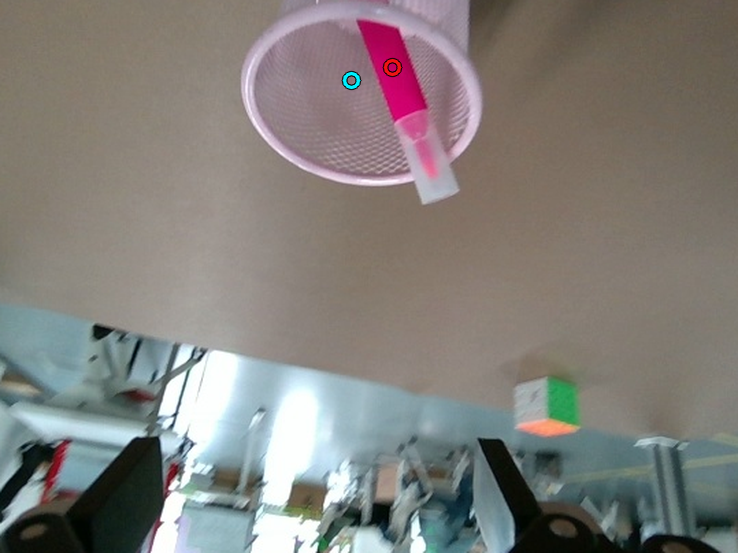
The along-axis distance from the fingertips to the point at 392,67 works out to 40 mm.
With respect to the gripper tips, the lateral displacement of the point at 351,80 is 8 mm right.
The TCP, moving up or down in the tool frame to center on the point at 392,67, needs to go 125 mm up.
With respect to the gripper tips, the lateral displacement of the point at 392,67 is 24 mm right.
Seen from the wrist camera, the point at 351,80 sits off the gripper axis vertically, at 133 mm up.
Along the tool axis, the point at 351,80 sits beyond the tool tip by 94 mm.
